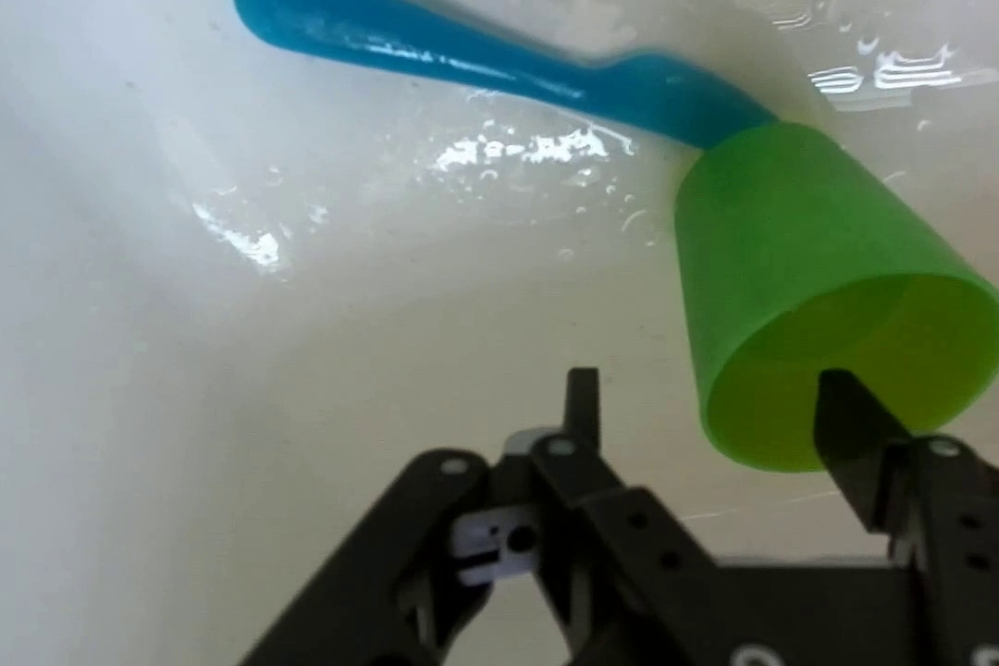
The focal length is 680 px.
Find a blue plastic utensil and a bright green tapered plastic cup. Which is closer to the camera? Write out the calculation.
Blue plastic utensil: at (645, 91), depth ≈ 19.6 cm
Bright green tapered plastic cup: at (830, 285), depth ≈ 14.0 cm
Comparison: 14.0 < 19.6
Closer to the camera: bright green tapered plastic cup
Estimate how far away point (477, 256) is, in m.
0.234
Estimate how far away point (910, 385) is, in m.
0.189
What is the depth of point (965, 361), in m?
0.176
